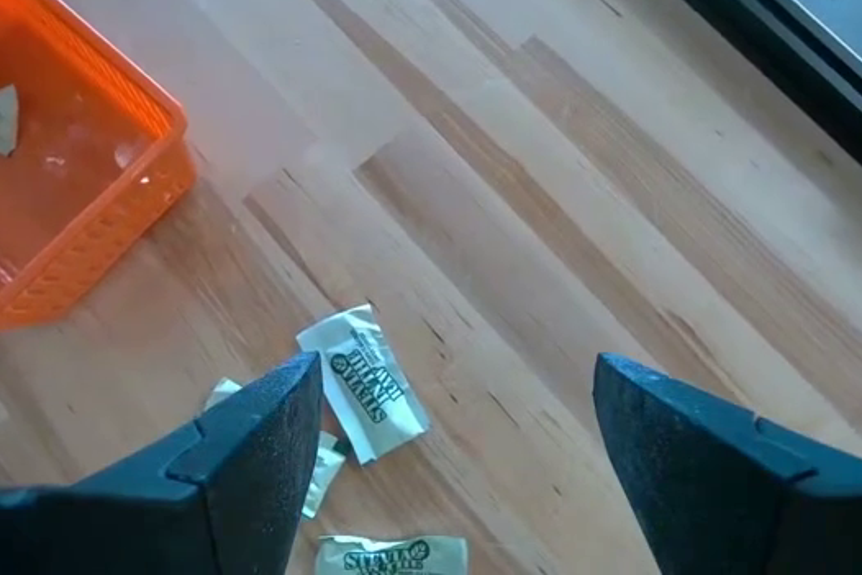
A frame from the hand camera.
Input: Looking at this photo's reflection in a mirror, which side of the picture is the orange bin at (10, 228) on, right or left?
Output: Right.
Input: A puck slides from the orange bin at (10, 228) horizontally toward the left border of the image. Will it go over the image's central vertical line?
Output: No.
